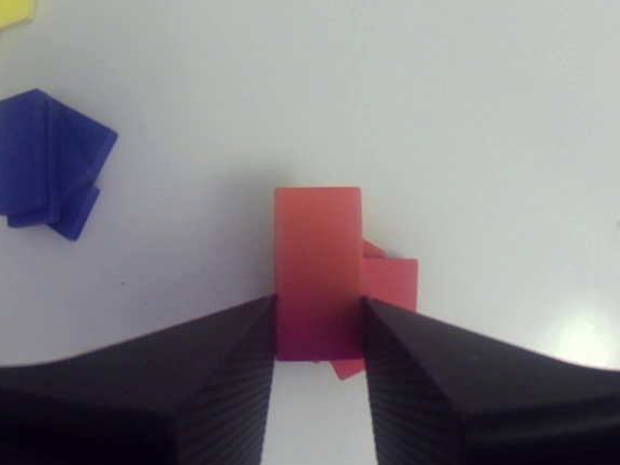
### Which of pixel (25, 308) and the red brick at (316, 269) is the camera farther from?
pixel (25, 308)

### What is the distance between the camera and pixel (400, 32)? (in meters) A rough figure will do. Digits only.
0.17

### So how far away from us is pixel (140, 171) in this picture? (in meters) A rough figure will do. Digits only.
0.17

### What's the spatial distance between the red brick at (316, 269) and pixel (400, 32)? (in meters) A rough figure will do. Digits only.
0.09

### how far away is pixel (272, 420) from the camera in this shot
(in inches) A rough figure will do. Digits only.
6

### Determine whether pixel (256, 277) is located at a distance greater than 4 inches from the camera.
Yes.

